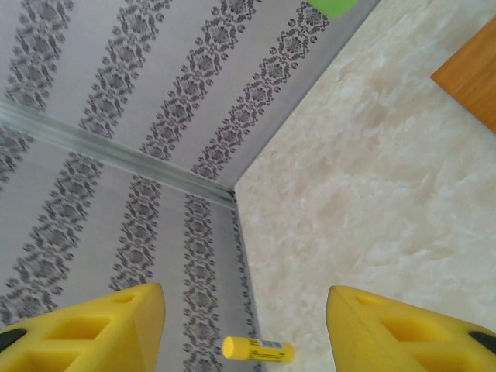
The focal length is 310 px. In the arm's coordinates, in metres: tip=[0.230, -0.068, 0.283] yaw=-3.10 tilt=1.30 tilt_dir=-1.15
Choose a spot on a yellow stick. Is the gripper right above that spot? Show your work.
Yellow stick: at (259, 349)
Spot straight below the gripper: right of the image
Offset right in the image ≈ -0.272 m
Offset up in the image ≈ 0.047 m
Image right, in the arm's axes = (cos(yaw), sin(yaw)) = (cos(-3.10), sin(-3.10)) = (-0.999, -0.042)
Image up, in the arm's axes = (-sin(yaw), cos(yaw)) = (0.042, -0.999)
Move = offset right × image right + offset up × image up = -0.272 × (-0.999, -0.042) + 0.047 × (0.042, -0.999) = (0.274, -0.036) m
Target = tip + move = (0.230, -0.068) + (0.274, -0.036) = (0.504, -0.104) m
Distance to move = √(0.274² + (-0.036)²) = 0.276 m
Lined up (within 0.02 m)? 0.276 ≥ 0.02, so no
